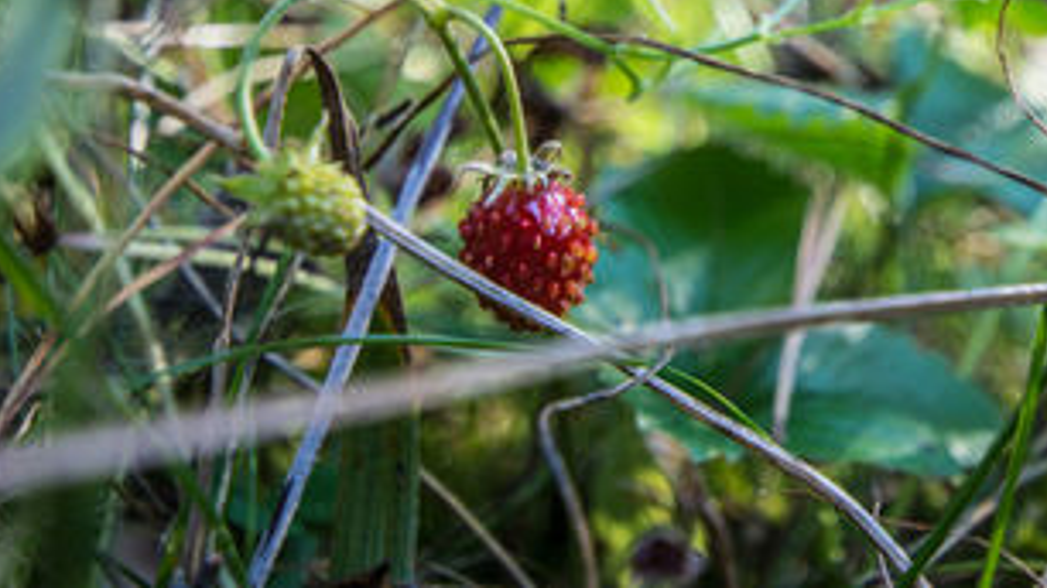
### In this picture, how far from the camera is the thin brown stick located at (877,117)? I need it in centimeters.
Roughly 15.4 cm from the viewpoint.

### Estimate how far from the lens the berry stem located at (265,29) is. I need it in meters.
About 0.133 m from the camera.

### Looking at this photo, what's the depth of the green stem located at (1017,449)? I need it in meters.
Approximately 0.137 m.

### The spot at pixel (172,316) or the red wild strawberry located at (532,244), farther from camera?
It would be the spot at pixel (172,316).

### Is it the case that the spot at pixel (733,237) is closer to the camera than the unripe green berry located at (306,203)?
no

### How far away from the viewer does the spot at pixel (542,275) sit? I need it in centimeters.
It's about 14.3 cm away.

